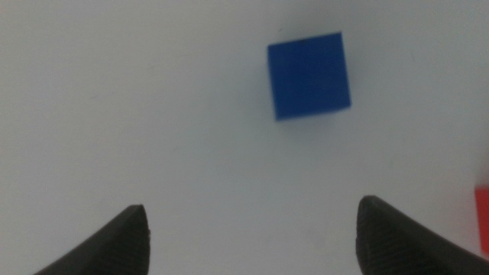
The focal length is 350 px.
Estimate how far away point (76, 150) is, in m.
0.29
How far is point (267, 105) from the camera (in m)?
0.28
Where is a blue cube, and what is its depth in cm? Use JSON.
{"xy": [309, 76], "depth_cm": 22.5}
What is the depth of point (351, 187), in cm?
27.1
